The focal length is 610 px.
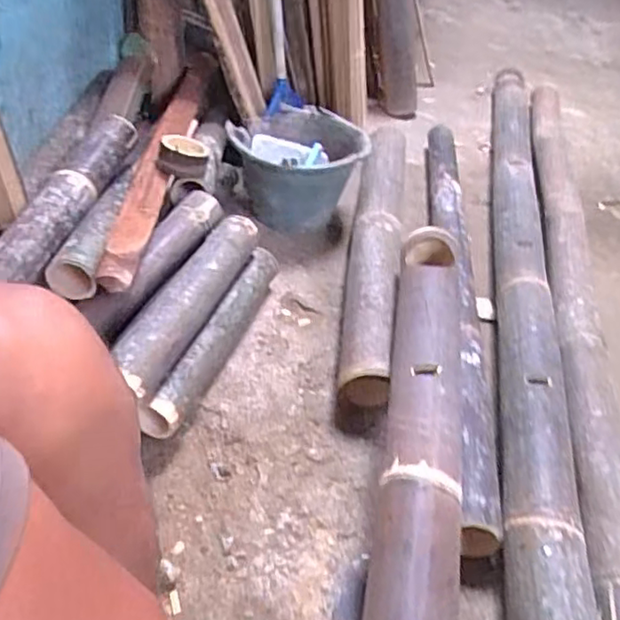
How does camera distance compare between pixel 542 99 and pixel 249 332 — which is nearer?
pixel 249 332

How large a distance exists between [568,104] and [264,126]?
40.83 inches

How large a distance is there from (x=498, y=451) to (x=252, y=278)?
44.5cm

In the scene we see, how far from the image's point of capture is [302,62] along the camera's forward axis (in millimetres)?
1433

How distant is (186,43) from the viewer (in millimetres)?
1411

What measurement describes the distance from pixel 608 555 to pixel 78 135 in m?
1.048

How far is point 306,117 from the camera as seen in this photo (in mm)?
1202

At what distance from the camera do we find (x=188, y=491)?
0.760 meters

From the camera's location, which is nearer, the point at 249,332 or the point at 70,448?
the point at 70,448

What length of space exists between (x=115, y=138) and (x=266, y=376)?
1.436ft

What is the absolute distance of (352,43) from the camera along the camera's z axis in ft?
4.474

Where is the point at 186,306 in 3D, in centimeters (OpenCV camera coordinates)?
(-16.3, -0.4, 80.8)

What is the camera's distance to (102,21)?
1236 mm

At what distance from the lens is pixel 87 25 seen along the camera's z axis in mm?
1160

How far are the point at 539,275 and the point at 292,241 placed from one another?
1.450 feet

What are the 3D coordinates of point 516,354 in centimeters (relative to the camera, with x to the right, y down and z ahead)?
(29.5, 6.4, 86.8)

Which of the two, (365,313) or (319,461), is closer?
(319,461)

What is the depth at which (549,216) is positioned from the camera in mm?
1203

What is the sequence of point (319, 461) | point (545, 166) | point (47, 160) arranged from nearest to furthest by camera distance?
point (319, 461)
point (47, 160)
point (545, 166)

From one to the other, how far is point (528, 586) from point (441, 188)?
81.6 centimetres

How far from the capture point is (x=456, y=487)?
2.069ft

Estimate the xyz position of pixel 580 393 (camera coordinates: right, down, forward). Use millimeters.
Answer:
(374, 115, 842)

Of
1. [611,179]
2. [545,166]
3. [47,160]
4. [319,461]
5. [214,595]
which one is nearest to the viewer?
[214,595]
